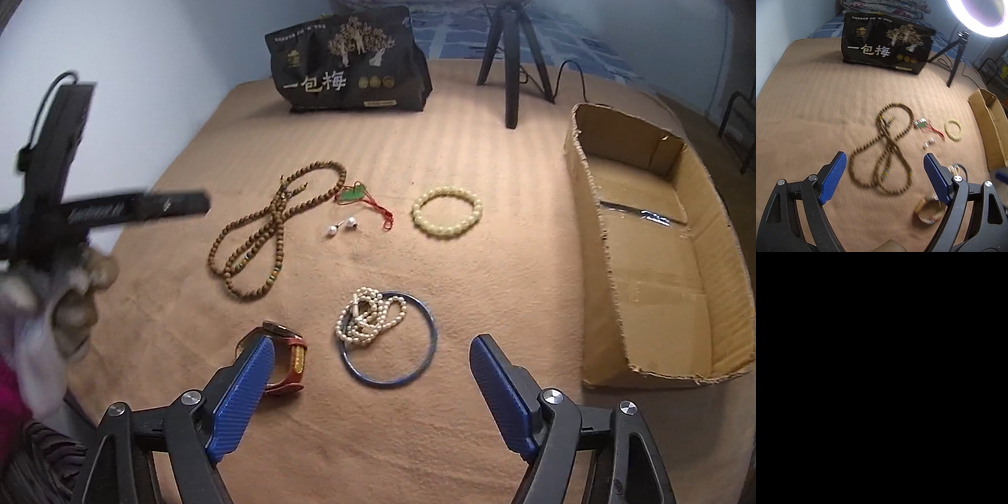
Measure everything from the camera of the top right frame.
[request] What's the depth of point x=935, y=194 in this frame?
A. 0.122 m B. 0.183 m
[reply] B. 0.183 m
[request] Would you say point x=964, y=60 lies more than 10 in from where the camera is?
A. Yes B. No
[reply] A. Yes
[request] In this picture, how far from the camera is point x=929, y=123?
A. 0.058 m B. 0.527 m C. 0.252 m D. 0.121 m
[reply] C. 0.252 m
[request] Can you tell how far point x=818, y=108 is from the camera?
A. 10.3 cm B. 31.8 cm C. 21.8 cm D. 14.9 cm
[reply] C. 21.8 cm
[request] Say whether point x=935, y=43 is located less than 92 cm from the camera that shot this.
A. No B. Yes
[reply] B. Yes
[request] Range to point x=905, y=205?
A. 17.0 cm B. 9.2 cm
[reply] A. 17.0 cm
